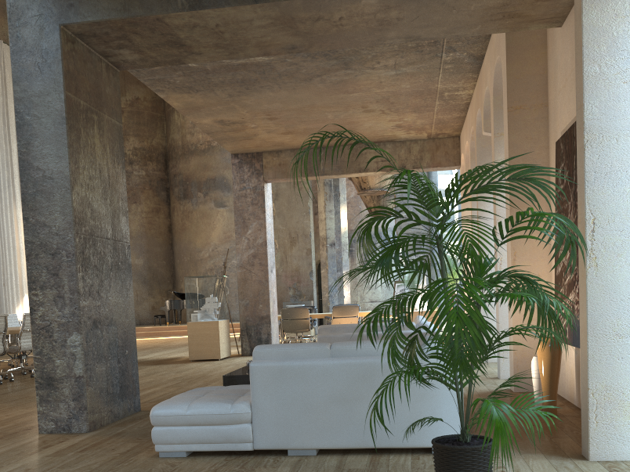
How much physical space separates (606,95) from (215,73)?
229 inches

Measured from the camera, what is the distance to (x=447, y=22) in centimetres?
611

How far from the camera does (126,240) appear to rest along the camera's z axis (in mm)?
6644

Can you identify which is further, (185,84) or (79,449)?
(185,84)

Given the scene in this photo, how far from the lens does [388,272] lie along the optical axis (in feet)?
10.9

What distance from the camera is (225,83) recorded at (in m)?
9.33

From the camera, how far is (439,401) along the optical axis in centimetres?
419

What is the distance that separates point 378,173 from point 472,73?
397 centimetres

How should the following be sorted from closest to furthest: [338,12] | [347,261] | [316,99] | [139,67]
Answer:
[338,12], [139,67], [316,99], [347,261]

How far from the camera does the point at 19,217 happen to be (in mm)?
20186

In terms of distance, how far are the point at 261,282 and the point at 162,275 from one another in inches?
645

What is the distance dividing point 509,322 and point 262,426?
11.6ft

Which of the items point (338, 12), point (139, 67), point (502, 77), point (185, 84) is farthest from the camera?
point (185, 84)

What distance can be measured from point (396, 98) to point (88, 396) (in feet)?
21.5

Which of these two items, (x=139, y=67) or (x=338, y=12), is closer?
(x=338, y=12)

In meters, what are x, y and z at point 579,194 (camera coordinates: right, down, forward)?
(1.53, -0.23, 4.10)

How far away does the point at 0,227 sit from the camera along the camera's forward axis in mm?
19172

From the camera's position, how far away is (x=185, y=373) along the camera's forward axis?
10.1 metres

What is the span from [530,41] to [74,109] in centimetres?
426

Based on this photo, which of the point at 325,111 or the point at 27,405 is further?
the point at 325,111

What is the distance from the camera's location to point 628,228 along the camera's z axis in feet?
12.9

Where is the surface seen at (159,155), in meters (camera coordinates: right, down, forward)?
(-6.42, -3.26, 29.33)

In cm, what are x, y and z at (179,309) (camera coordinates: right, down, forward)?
(-528, 284, 2663)
